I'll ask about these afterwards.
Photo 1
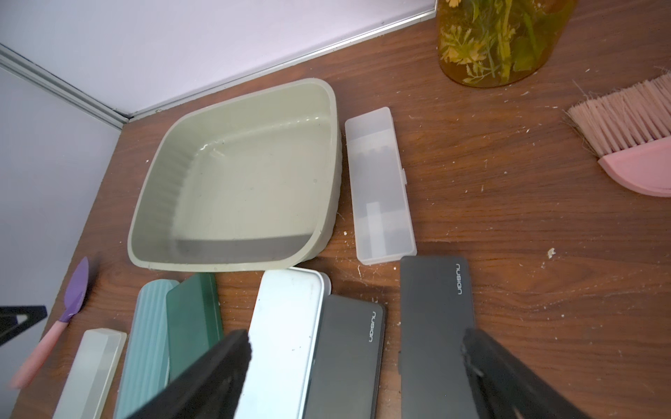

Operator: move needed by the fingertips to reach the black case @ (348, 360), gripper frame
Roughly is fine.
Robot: 0.00 meters right, 0.15 meters down, 0.09 meters forward
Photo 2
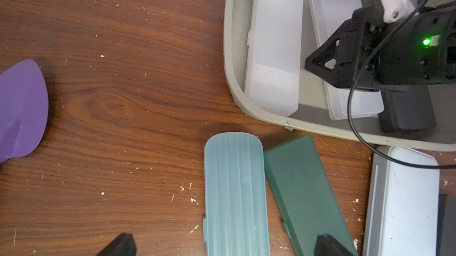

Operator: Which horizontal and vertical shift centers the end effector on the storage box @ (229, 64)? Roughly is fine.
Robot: 0.01 meters right, 0.05 meters up
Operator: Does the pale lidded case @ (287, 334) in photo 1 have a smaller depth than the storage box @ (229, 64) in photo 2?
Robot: no
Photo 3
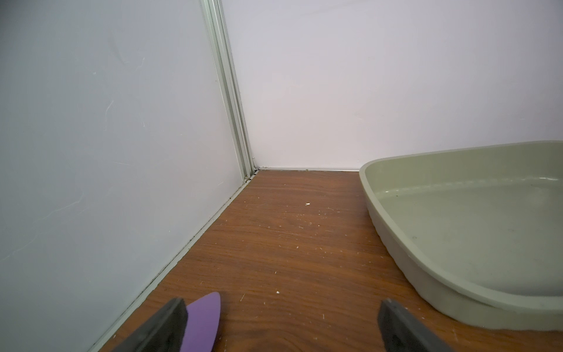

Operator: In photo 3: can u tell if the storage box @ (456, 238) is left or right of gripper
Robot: right
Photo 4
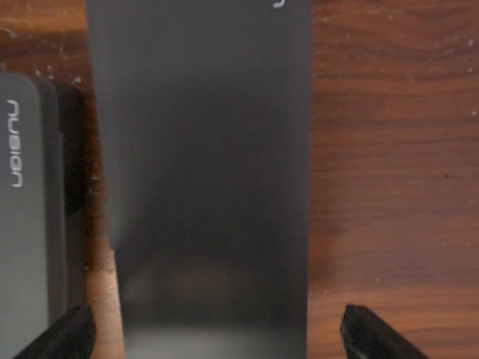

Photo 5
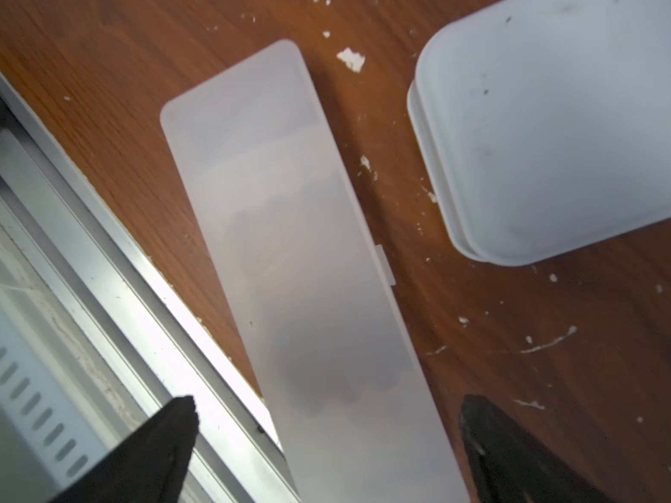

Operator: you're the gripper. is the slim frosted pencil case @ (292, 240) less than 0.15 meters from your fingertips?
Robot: yes
